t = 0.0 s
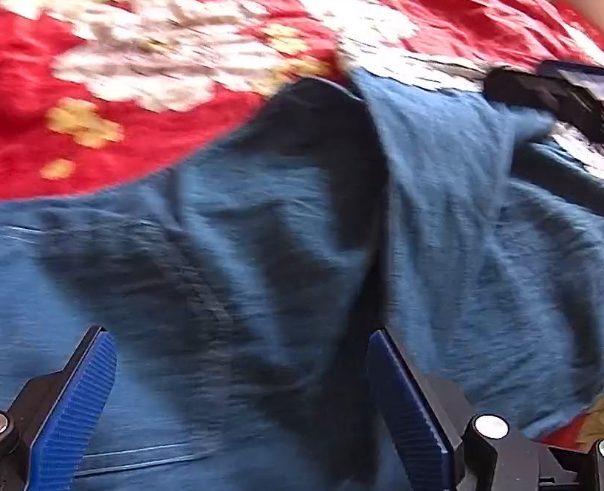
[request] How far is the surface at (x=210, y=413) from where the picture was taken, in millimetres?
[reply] 164 mm.
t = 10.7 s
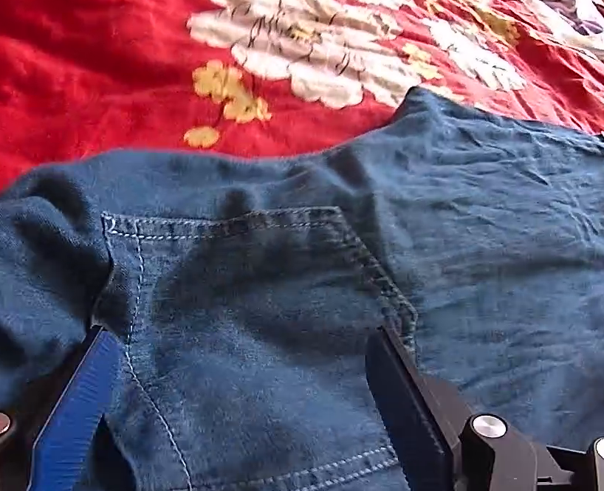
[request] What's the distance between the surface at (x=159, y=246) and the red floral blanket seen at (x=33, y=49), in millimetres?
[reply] 173 mm.
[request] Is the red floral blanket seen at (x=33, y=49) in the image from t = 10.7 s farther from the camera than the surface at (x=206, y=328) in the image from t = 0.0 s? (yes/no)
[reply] Yes.
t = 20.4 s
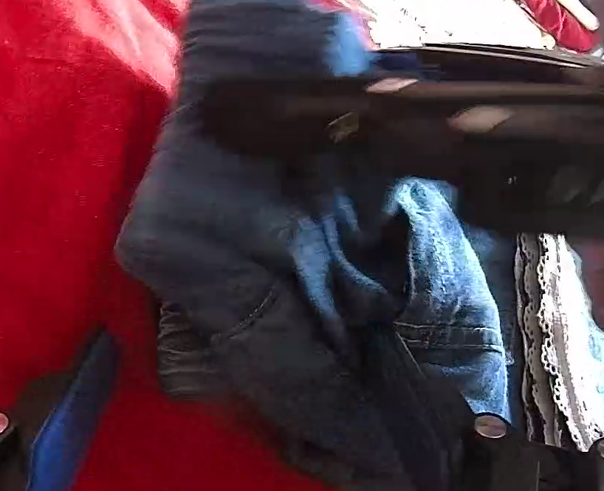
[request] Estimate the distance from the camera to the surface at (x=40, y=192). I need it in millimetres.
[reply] 102 mm.
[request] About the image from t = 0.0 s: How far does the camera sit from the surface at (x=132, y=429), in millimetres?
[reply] 144 mm.
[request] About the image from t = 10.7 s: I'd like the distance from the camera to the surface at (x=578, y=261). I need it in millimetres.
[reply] 233 mm.
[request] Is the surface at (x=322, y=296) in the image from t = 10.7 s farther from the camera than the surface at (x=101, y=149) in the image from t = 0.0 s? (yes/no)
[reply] No.
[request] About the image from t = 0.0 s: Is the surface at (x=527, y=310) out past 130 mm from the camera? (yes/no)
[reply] Yes.
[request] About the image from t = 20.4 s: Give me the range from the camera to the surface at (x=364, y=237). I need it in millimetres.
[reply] 113 mm.
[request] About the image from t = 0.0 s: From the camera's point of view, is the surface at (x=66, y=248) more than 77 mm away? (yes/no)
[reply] Yes.
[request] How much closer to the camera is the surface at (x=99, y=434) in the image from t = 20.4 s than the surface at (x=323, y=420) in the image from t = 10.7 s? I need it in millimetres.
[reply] 50 mm.
